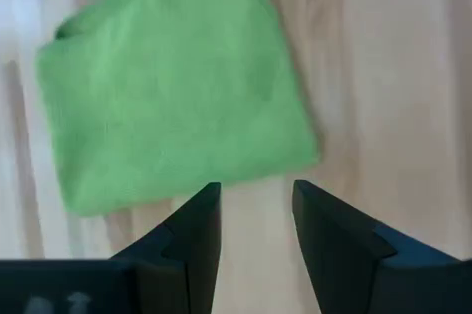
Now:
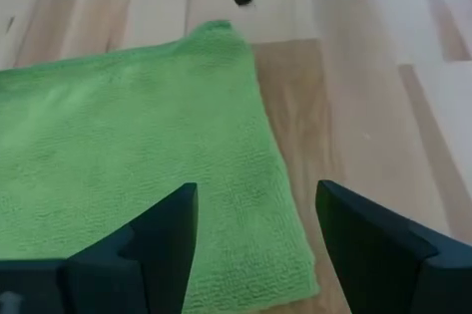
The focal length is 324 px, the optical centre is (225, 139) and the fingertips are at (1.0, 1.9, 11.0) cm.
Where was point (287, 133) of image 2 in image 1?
[297, 15]
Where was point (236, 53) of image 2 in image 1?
out of view
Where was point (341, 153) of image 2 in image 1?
[351, 29]
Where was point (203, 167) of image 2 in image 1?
[224, 73]
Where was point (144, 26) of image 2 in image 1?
out of view
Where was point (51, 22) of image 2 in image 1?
out of view
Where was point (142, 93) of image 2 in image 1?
[167, 10]
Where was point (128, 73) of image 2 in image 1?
out of view
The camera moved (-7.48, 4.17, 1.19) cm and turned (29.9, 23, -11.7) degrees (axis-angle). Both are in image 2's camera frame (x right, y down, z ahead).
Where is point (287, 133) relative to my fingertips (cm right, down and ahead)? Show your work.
In image 1: (297, 15)
Lens distortion: small
Without the rotation = (297, 15) rotated by (-29.9, -23, 11.7) degrees = (168, 194)
Parallax in x = 168 - 287 = -119 px
Pixels from centre = 168 - 225 = -57 px
Depth = (focal length · move right - pixels from centre · move ahead) / parallax = (324 · (-7.48) - (-57) · 1.19) / (-119) = (-2423.52 - (-67.83)) / (-119) = -2355.69 / (-119) = 19.8 cm
Right of the camera = (x - centre x) · depth / focal length = (287 - 225) · 19.8 / 324 = 3.8 cm
Down from the camera = (y - centre y) · depth / focal length = (133 - 139) · 19.8 / 324 = -0.4 cm
From the fingertips = (right, down, depth) - fingertips = (3.8, -0.4, 19.8) - (1.0, 1.9, 11.0) = (2.8, -2.3, 8.8) cm
If I closed now, would that point be between the fingertips? no
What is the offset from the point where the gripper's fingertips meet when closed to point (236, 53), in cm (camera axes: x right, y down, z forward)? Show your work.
In image 1: out of view, so can't triangulate
Depth ≈ 21.4 cm
Right of the camera = (x - centre x) · depth / focal length = (236 - 225) · 21.4 / 324 = 0.7 cm
Down from the camera = (y - centre y) · depth / focal length = (53 - 139) · 21.4 / 324 = -5.7 cm
From the fingertips = (right, down, depth) - fingertips = (0.7, -5.7, 21.4) - (1.0, 1.9, 11.0) = (-0.3, -7.6, 10.4) cm
If I closed now, would that point be between the fingertips? no
